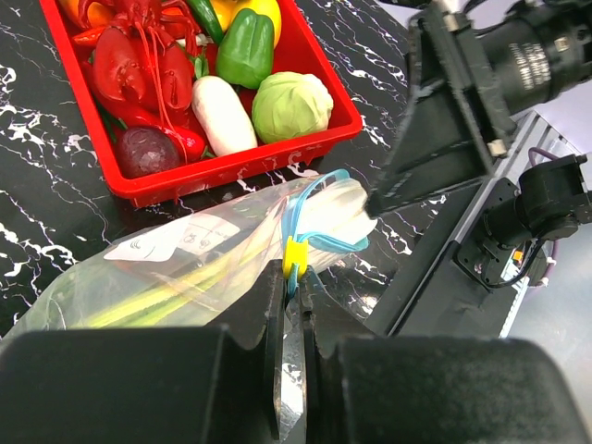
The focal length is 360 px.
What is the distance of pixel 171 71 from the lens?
14.82 inches

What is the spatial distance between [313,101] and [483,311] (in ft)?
1.160

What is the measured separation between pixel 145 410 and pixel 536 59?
263mm

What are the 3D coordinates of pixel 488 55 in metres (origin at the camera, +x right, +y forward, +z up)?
(0.117, 0.219, 0.104)

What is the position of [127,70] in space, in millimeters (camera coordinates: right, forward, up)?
(-166, 348, 151)

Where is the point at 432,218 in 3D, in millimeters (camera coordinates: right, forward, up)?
(195, 519, 10)

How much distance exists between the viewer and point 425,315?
1.493ft

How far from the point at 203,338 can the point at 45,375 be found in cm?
1.5

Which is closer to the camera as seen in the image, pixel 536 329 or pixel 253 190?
pixel 253 190

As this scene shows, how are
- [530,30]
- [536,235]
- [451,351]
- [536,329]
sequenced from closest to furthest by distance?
1. [451,351]
2. [530,30]
3. [536,235]
4. [536,329]

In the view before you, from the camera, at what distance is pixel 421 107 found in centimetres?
21.5

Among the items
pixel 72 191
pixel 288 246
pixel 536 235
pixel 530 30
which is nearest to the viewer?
pixel 288 246

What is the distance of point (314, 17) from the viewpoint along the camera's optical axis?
603 mm

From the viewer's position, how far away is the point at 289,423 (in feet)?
1.182

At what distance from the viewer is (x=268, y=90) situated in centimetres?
41.8

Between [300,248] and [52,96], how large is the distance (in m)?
0.431

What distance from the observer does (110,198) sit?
1.286 ft

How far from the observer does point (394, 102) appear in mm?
585

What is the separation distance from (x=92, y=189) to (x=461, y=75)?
1.218 feet

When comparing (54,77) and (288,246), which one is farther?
(54,77)

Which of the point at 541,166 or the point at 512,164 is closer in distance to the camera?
the point at 541,166

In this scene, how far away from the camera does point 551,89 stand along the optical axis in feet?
0.723

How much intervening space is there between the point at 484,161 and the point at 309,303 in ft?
0.517
